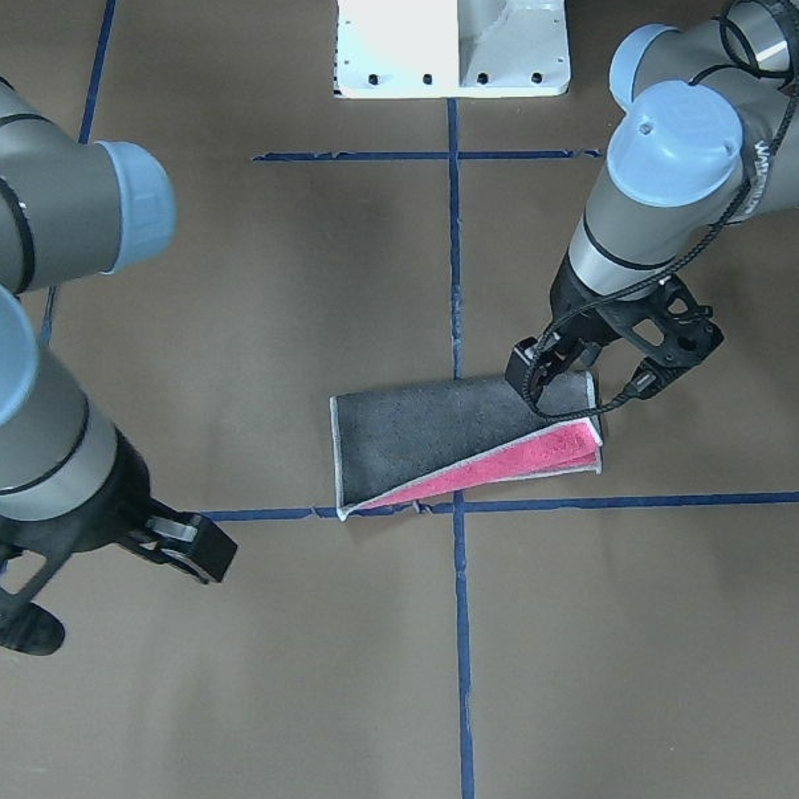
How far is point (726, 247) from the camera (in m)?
0.97
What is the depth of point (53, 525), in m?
0.50
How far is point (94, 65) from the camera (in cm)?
102.2
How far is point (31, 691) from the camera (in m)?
0.75
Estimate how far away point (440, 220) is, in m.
0.96
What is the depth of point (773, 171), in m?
0.60
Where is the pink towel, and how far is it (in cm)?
(399, 444), 85.0 cm
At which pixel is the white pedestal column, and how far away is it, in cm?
(429, 4), 100.5 cm
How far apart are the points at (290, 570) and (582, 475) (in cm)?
27.5
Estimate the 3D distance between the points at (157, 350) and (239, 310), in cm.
8.6
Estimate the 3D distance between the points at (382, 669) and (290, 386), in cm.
28.2
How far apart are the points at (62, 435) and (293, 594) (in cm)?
38.7
